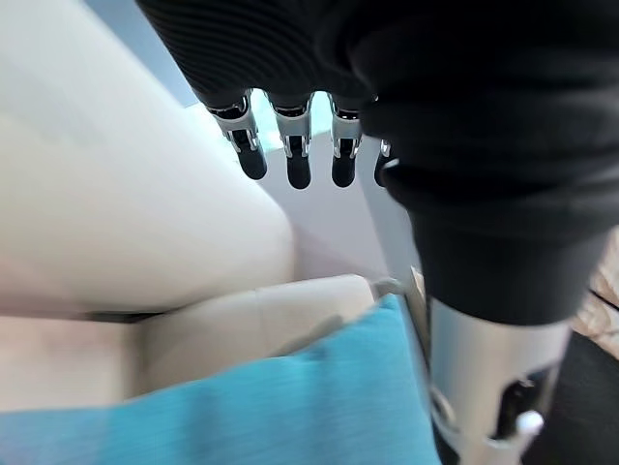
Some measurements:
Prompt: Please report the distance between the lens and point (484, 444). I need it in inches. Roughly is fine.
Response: About 3 in

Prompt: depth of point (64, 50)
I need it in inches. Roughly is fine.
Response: About 7 in

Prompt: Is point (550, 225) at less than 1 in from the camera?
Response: No

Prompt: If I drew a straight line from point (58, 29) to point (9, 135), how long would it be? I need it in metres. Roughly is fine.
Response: About 0.08 m

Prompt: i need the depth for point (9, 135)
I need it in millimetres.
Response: About 196 mm

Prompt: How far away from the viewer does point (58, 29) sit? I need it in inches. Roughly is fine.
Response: About 7 in

